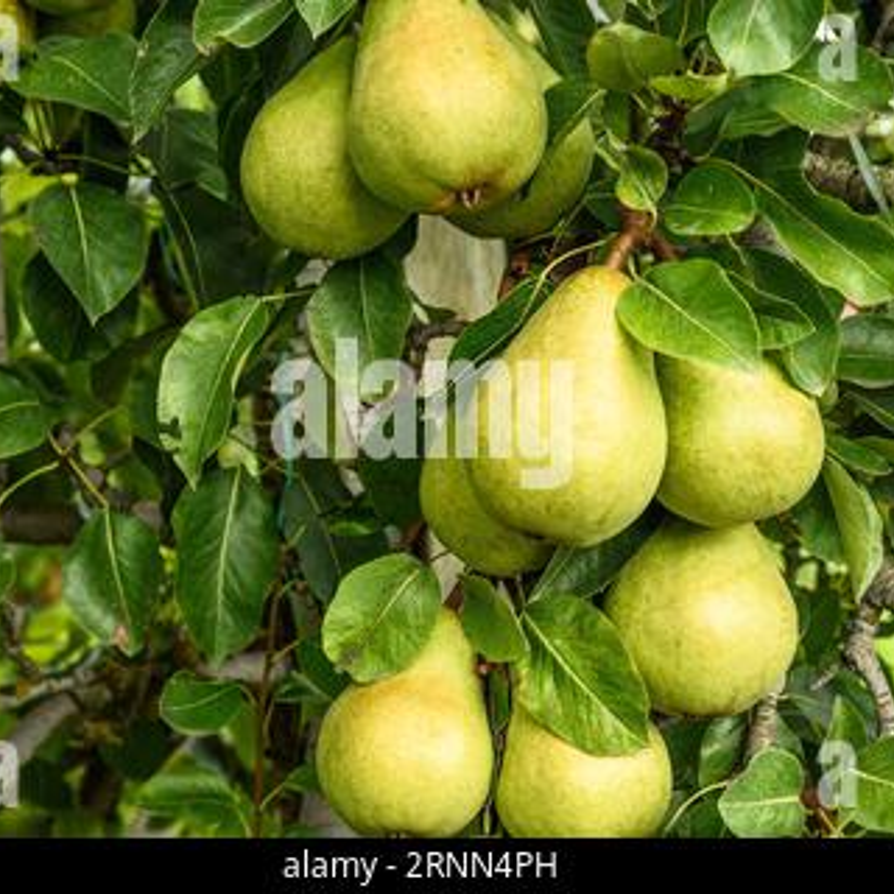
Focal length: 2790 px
Query: Work out how far the green leaf located at 224,560 is from the camera's viewpoint. Use inches.
Result: About 44.9 inches.
Query: Give the depth of the pear located at 571,420 relative to the camera. Use inches.
Result: About 37.2 inches.
Query: Looking at this photo, is pixel 557,515 or pixel 213,238 farther from where the picture was taken?
Result: Pixel 213,238.
